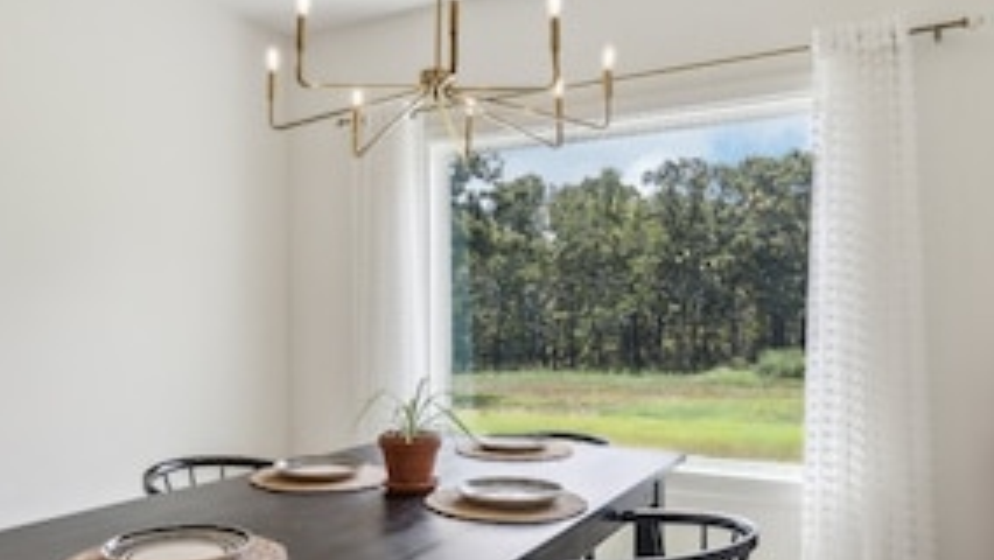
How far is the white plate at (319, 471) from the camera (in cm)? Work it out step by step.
Edges: (270, 471), (358, 469)
Real size ≈ 24.1 cm
Apparent size = √((358 − 270)² + (471 − 469)²) = 88 px
Focal length ≈ 830 px
Depth = focal length × real size / apparent size = 830 × 24.1 / 88 = 227.3 cm
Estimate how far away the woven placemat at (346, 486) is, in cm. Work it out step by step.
Edges: (251, 484), (384, 477)
Real size ≈ 35.1 cm
Apparent size = √((384 − 251)² + (484 − 477)²) = 133 px
Depth = focal length × real size / apparent size = 830 × 35.1 / 133 = 219.0 cm
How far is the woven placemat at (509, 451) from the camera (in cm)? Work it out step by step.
Edges: (458, 450), (572, 449)
Real size ≈ 35.0 cm
Apparent size = √((572 − 458)² + (450 − 449)²) = 114 px
Depth = focal length × real size / apparent size = 830 × 35.0 / 114 = 254.8 cm
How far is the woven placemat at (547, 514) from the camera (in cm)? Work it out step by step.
Edges: (425, 505), (584, 509)
Real size ≈ 35.4 cm
Apparent size = √((584 − 425)² + (509 − 505)²) = 159 px
Depth = focal length × real size / apparent size = 830 × 35.4 / 159 = 184.8 cm
